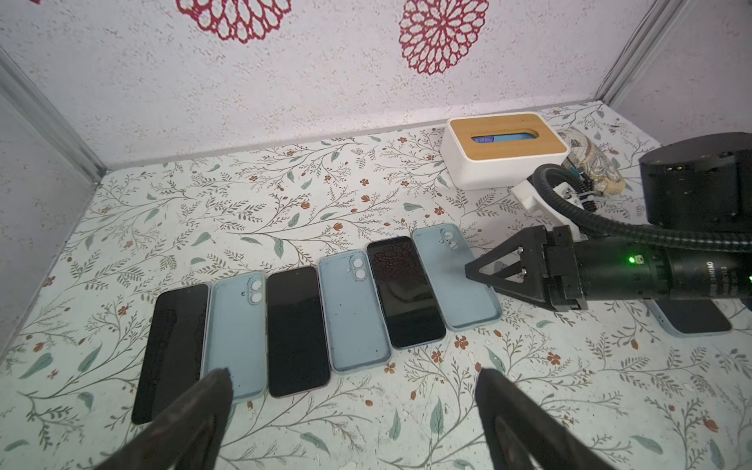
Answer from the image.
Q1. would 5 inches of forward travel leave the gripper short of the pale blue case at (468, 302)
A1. Yes.

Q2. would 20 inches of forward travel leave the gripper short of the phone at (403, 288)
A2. No.

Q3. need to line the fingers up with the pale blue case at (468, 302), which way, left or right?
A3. Right.

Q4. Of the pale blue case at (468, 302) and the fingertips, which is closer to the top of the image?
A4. The pale blue case at (468, 302).

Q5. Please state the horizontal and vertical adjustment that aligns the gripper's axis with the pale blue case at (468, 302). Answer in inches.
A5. Right by 5.7 inches and down by 5.7 inches.

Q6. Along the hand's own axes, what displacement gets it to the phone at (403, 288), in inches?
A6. Right by 2.4 inches, down by 5.3 inches and forward by 8.8 inches.

